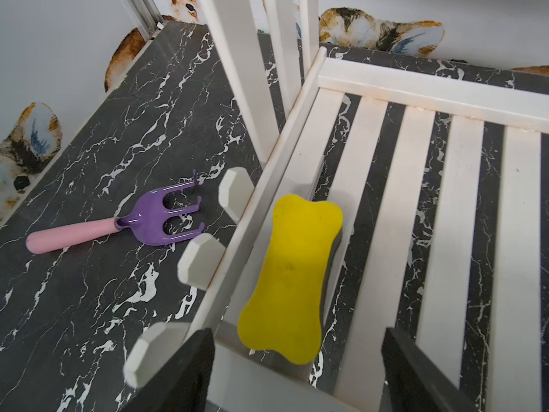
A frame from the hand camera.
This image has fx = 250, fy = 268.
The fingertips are 165mm off the floor.
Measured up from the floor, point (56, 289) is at 0mm.
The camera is 273mm above the floor.
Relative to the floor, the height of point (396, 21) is 32mm.
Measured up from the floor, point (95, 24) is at 44mm.
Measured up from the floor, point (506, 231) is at 133mm.
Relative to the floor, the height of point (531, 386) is 133mm.
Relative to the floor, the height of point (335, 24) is 17mm.
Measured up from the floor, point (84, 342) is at 0mm.
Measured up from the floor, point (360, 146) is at 136mm.
